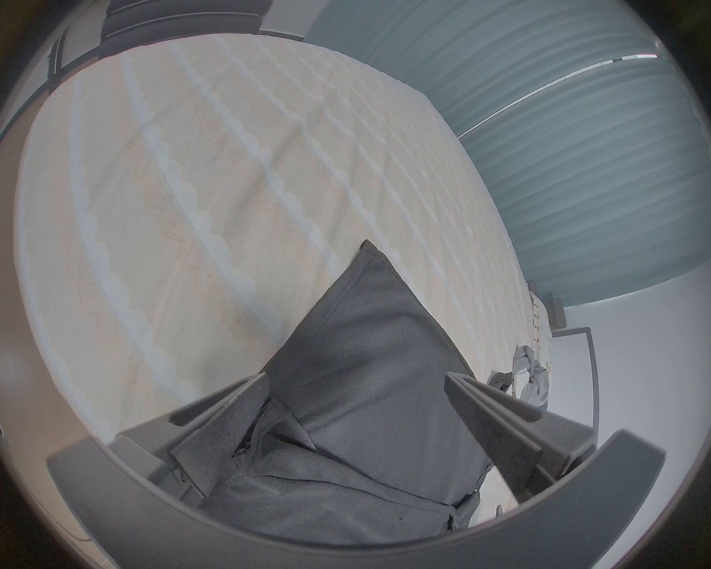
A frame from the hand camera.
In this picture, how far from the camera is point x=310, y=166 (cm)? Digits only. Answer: 18.1
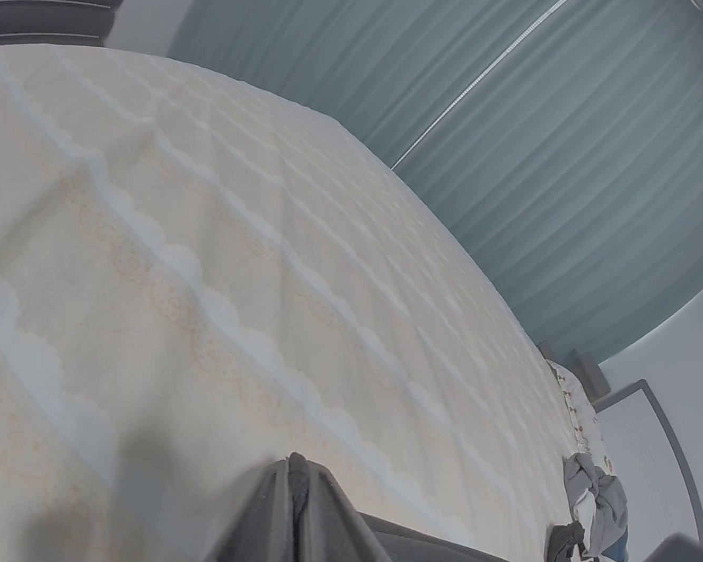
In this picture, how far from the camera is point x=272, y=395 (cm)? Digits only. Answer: 10.8
